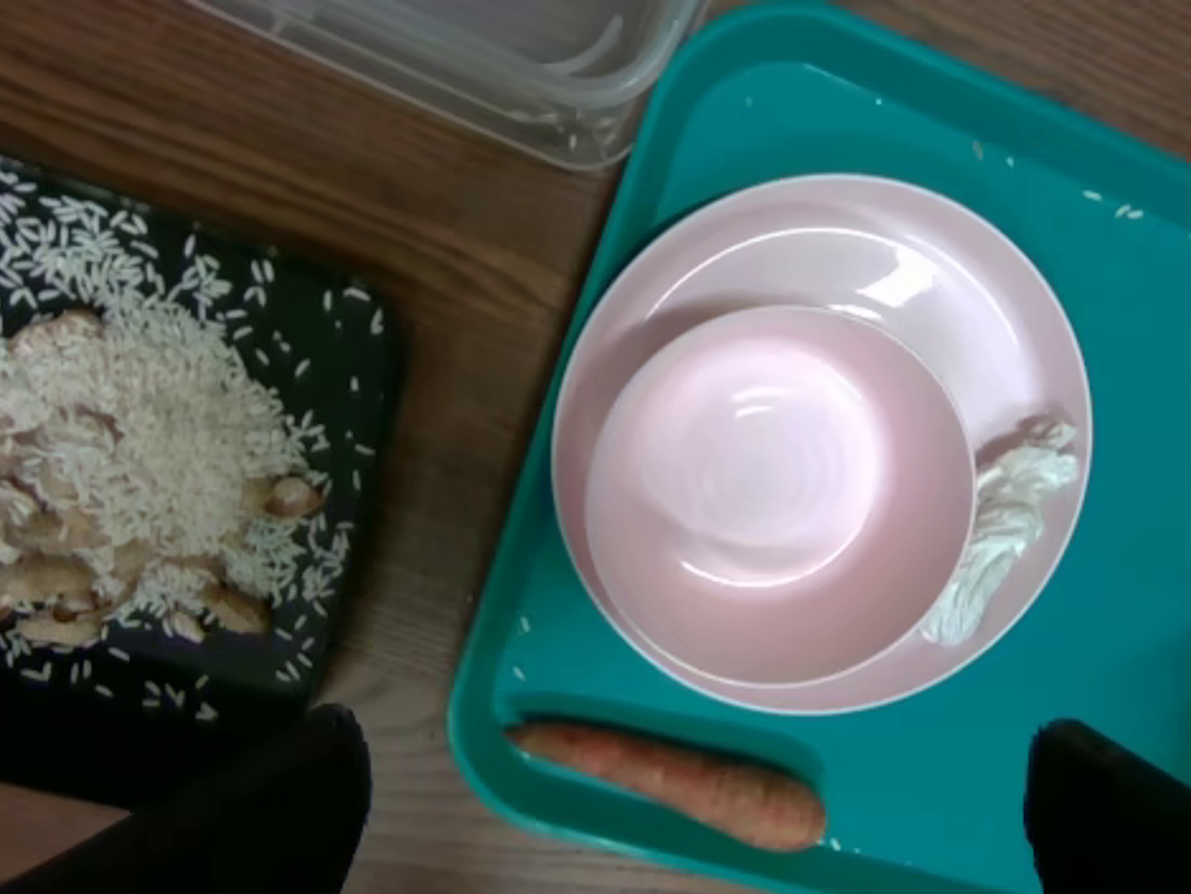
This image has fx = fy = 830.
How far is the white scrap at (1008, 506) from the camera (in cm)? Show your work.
Actual span ≈ 9.0 cm
Edges: (929, 641), (1059, 422)
Span in pixels = √((1059 - 929)² + (641 - 422)²) = 255 px
Distance from the camera = focal length × actual span / span in pixels = 830 × 9.0 / 255 = 29.3 cm
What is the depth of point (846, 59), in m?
0.27
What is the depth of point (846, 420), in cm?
29.1
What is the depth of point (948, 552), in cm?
26.3
